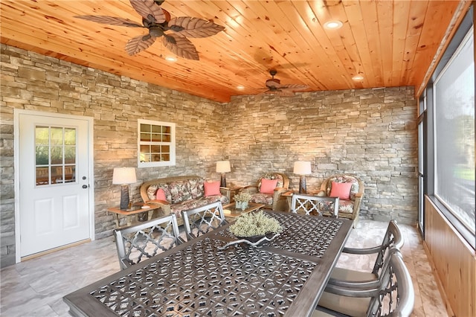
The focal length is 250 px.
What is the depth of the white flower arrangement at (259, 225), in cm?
179.2
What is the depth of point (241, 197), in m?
4.418
